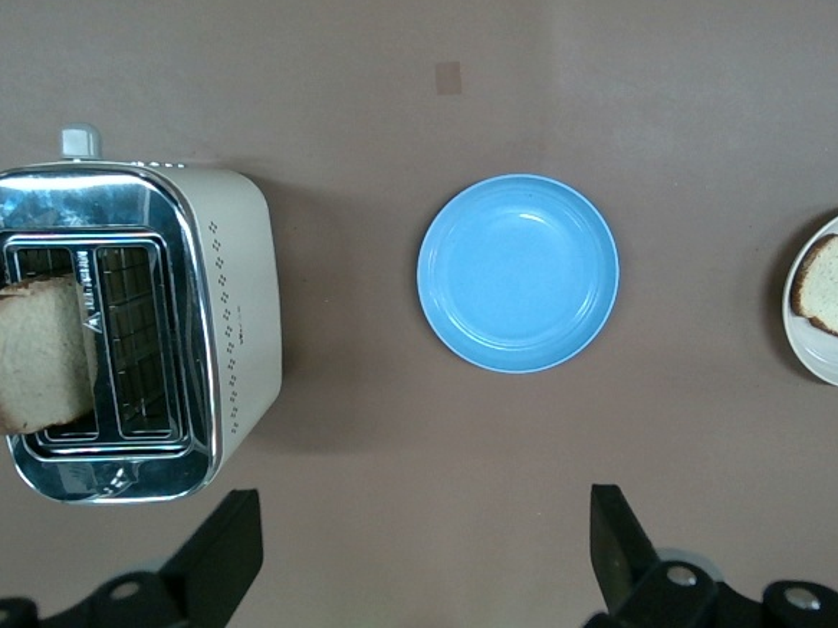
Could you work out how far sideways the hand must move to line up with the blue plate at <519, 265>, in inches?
right by 2.6 inches
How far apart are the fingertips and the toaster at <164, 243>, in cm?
approx. 30.0 centimeters
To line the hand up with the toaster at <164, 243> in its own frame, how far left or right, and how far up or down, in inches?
left by 7.6 inches; up by 2.9 inches
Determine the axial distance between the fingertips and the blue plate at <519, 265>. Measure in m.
approx. 0.403 meters
